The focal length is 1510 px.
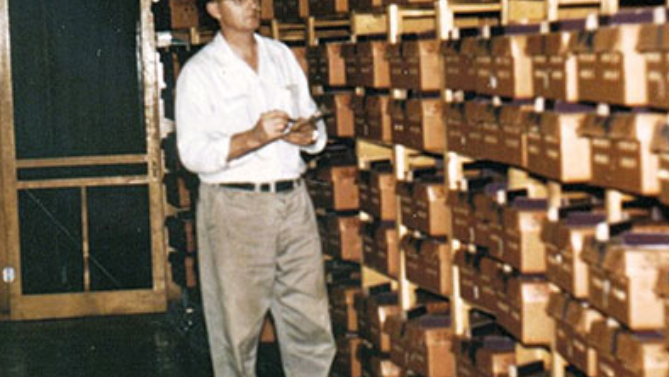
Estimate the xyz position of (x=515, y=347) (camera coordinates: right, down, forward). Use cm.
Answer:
(52, 46, 435)

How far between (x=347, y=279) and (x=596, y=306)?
2.44 m

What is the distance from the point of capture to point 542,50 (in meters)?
3.78

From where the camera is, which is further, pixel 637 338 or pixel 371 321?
pixel 371 321

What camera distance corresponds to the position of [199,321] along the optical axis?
7.50m

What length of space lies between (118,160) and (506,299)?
16.3ft

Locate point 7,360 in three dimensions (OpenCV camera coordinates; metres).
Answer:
(-1.60, 0.85, 7.50)

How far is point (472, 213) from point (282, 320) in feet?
3.19

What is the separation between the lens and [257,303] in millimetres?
5011

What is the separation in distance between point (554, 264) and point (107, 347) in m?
4.32

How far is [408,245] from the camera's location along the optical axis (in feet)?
16.5

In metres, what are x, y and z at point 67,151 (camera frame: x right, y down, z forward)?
(-1.54, -0.21, 8.80)

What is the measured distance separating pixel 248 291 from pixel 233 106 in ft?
2.01

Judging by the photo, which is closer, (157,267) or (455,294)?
(455,294)

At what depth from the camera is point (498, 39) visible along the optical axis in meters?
4.08

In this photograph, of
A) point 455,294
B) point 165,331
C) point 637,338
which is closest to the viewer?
point 637,338

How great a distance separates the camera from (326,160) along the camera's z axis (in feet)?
18.9

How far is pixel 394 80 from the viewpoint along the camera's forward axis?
5.02m

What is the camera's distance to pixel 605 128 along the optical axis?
3.34m

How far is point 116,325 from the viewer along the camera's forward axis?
8376 millimetres

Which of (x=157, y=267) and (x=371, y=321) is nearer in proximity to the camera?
(x=371, y=321)

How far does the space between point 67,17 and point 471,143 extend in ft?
15.9

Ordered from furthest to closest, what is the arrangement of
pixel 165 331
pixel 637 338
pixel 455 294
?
pixel 165 331 > pixel 455 294 > pixel 637 338
